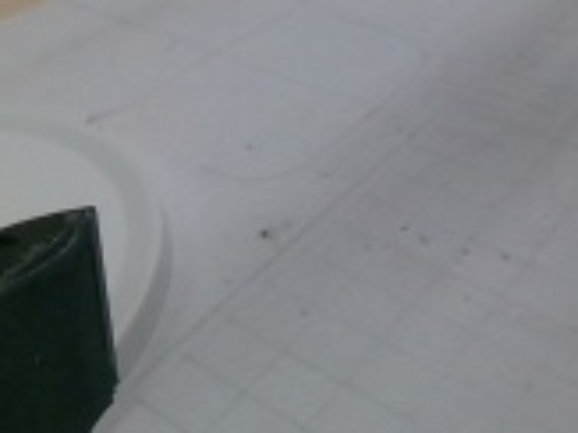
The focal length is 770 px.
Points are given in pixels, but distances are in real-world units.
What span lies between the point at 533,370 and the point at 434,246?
6.4cm

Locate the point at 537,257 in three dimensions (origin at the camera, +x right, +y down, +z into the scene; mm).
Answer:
(89, 15, 267)

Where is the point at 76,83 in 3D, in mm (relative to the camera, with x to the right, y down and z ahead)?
(-102, -65, 389)

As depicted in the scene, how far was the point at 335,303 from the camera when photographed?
0.851 ft

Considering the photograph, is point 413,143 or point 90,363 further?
point 413,143

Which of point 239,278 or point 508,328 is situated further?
point 239,278

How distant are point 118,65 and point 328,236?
6.85 inches

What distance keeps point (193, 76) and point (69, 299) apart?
31.3 cm

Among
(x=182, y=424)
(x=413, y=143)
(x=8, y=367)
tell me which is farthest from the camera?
(x=413, y=143)

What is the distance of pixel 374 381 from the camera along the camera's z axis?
0.763 ft

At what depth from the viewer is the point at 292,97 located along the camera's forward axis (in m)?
0.366

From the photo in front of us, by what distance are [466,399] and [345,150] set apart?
0.444ft

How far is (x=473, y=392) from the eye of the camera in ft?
0.740

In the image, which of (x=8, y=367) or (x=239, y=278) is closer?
(x=8, y=367)

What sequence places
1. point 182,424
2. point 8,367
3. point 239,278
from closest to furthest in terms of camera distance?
point 8,367
point 182,424
point 239,278

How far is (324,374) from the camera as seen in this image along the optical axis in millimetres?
237

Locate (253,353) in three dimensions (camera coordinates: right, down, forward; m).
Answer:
(-0.010, 0.043, 0.247)

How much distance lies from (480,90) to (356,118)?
0.208 ft

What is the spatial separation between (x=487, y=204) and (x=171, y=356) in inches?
5.16

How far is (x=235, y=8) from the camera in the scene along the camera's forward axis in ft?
1.469

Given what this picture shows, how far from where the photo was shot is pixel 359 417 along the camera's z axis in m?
0.223

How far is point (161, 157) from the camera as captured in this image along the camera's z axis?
335 mm

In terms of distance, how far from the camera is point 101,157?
0.320 m
